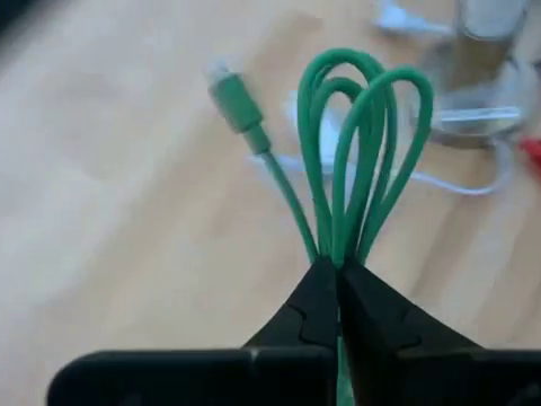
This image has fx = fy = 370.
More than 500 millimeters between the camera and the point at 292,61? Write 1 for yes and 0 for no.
0
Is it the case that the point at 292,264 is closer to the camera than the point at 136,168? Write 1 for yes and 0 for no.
1
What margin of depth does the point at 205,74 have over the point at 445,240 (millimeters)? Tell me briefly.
Around 119 millimeters, I think.
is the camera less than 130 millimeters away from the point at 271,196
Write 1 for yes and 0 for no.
0
